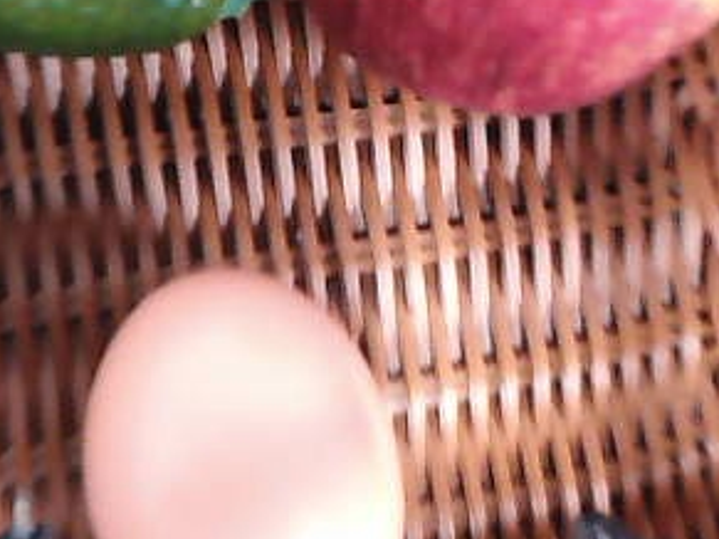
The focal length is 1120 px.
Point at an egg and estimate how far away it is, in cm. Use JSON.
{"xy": [243, 456], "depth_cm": 14.2}
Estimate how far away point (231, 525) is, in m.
0.14
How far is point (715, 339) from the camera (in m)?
0.19
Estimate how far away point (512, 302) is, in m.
0.18
